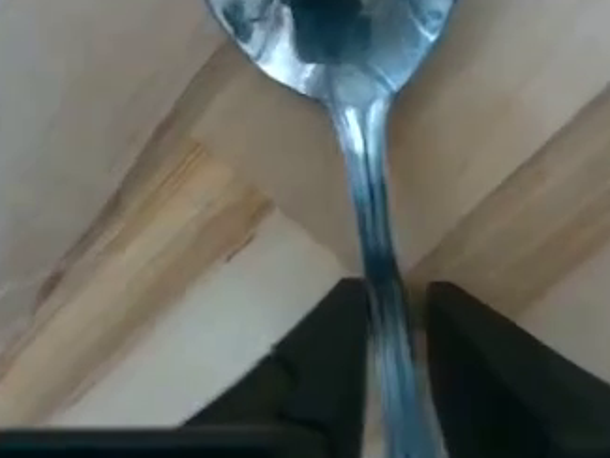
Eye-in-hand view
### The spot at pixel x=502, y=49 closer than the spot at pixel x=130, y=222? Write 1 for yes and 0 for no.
1

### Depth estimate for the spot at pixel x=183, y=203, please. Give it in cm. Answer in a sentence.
It's about 10.8cm away.

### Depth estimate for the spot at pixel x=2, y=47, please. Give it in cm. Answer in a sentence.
I'd say 10.4cm.

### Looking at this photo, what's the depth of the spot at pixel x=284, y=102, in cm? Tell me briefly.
9.6cm or so.

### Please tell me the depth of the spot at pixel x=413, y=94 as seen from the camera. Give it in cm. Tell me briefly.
9.3cm from the camera.

